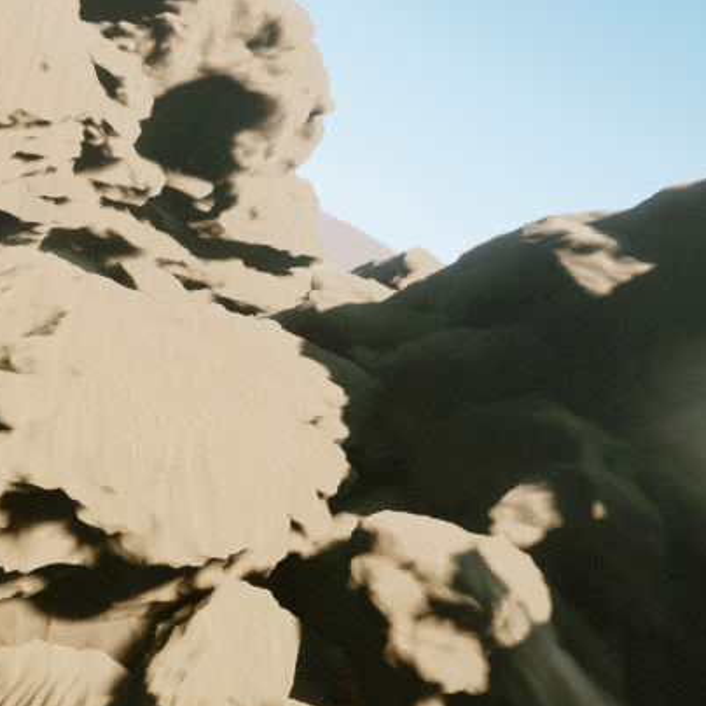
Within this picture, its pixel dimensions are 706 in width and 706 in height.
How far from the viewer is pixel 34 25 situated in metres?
50.9

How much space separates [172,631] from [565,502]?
20.9m

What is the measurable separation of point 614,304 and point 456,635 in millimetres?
27305

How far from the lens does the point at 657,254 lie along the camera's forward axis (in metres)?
45.1

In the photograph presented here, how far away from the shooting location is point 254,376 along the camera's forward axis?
121ft

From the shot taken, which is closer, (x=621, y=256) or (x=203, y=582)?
(x=203, y=582)

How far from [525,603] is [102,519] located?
61.8ft

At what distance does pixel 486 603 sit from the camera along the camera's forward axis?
25.5m

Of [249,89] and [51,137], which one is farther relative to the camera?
[249,89]

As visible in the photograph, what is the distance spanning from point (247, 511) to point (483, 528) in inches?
500

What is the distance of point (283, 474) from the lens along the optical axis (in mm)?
29139

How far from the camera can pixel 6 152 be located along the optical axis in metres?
52.5

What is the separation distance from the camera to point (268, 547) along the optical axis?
95.6 ft

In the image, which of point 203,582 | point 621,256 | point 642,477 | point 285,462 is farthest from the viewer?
point 621,256

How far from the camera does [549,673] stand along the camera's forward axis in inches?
1006

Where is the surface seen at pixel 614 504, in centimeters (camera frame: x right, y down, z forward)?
(1371, 793, 3072)

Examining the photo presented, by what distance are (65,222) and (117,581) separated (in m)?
53.4

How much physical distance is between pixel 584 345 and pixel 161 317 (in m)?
30.4

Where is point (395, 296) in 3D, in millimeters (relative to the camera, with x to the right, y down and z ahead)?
(4420, -6172, 59988)

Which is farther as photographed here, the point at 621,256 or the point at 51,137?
the point at 51,137

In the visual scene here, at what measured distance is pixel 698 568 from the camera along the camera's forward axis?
32.6 metres

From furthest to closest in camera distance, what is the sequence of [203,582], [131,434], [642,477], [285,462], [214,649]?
[642,477] → [285,462] → [131,434] → [203,582] → [214,649]

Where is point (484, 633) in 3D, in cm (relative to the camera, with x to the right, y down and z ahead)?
(562, 1209, 2505)
